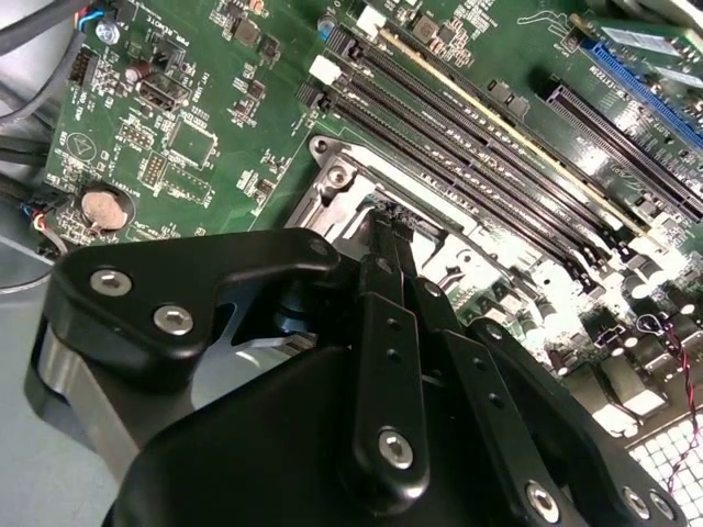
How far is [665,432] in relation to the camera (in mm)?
210

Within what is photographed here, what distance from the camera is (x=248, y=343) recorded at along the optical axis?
0.336 feet

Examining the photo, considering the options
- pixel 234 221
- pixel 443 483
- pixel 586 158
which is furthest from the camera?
pixel 234 221

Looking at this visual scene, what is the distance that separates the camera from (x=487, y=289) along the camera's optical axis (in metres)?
0.213

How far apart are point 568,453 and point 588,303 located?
14.6 cm

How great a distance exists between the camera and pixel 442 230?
192mm

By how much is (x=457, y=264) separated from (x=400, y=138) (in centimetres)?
6.5

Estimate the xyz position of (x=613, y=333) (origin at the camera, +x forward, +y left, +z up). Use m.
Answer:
(0.212, -0.129, -0.035)

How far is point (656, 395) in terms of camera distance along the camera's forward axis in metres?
0.209

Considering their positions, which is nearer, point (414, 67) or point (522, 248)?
point (414, 67)

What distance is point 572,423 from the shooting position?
9.3 centimetres

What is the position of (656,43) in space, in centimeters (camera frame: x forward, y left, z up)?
(10.3, -7.4, 5.2)

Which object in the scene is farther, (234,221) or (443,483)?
(234,221)

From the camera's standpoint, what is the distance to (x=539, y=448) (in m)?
0.097

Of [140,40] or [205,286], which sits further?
[140,40]

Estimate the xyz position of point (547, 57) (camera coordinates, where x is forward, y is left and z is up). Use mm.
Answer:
(156, -71, 74)

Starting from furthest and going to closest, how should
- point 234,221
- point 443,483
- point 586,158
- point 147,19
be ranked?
point 234,221 → point 586,158 → point 147,19 → point 443,483

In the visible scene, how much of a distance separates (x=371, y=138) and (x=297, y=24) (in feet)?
0.162

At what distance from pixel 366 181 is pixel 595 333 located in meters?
0.140

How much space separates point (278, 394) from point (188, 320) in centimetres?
2.0

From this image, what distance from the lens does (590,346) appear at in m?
0.231

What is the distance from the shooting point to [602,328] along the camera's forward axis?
214 mm

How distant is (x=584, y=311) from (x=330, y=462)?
0.196 meters
